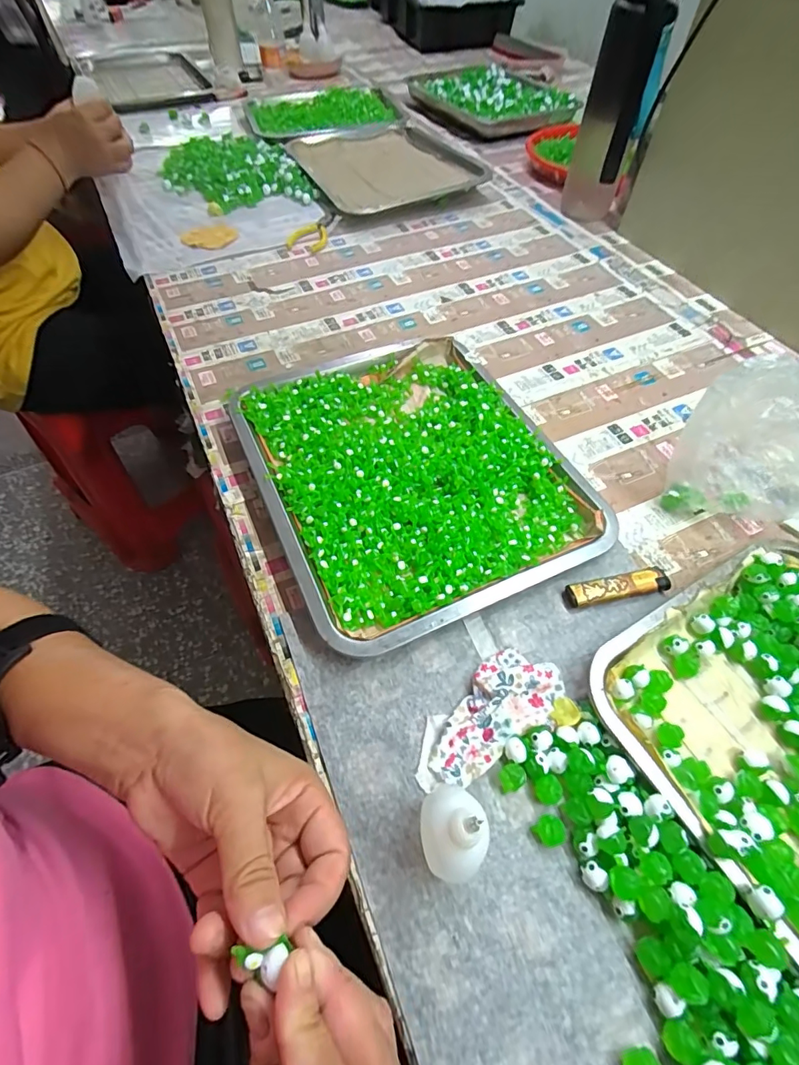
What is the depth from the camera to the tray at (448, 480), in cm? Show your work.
Opposite edges: (312, 624), (605, 501)
Actual size across the line of sight ≈ 29.4 cm
Apparent size = √((605 − 312)² + (624 − 501)²) = 318 px
Focal length ≈ 470 px
Distance from the camera = focal length × actual size / apparent size = 470 × 29.4 / 318 = 43.5 cm
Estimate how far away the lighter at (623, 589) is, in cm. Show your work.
Opposite edges: (563, 599), (668, 577)
Actual size across the line of sight ≈ 8.5 cm
Apparent size = √((668 − 563)² + (599 − 577)²) = 107 px
Distance from the camera = focal length × actual size / apparent size = 470 × 8.5 / 107 = 37.3 cm
